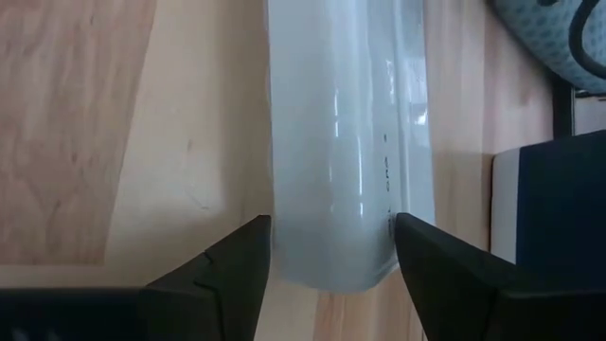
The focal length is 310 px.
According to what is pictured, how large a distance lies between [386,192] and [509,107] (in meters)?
0.27

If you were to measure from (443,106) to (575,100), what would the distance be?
28.6cm

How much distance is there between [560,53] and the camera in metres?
0.32

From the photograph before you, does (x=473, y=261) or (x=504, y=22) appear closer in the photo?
(x=473, y=261)

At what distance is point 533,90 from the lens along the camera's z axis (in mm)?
354

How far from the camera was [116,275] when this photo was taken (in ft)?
0.30

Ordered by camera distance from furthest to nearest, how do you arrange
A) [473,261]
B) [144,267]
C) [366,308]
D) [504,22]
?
[504,22]
[366,308]
[144,267]
[473,261]

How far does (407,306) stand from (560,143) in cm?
17.5

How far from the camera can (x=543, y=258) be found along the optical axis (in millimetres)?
225

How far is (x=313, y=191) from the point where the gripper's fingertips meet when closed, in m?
0.01

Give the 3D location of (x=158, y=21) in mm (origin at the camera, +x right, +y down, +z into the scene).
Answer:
(-49, -51, 103)

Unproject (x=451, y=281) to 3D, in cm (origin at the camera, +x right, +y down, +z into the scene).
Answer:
(3.5, 2.6, 7.2)

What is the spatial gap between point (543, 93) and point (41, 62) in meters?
0.47

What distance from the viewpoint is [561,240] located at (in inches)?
8.62

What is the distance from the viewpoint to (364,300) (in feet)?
0.53

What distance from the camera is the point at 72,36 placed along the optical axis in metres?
0.09

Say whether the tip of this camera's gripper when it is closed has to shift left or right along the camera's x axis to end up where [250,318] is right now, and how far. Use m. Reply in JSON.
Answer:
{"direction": "left", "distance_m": 0.025}

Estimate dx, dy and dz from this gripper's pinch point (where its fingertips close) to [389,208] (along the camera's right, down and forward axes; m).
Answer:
(0.021, -0.005, 0.005)

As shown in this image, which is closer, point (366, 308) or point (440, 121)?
point (366, 308)

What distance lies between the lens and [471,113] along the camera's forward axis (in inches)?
10.01

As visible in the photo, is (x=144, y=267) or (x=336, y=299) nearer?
(x=144, y=267)

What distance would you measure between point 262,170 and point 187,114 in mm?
36

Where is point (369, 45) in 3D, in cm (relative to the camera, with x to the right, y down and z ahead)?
(2.4, -4.5, 11.1)

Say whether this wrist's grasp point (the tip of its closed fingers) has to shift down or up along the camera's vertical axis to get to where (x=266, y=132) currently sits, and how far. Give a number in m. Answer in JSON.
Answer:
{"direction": "up", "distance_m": 0.035}

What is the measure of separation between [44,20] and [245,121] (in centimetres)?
6.5

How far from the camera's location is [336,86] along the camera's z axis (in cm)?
10.3

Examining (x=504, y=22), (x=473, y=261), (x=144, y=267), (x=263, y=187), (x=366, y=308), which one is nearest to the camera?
(x=473, y=261)
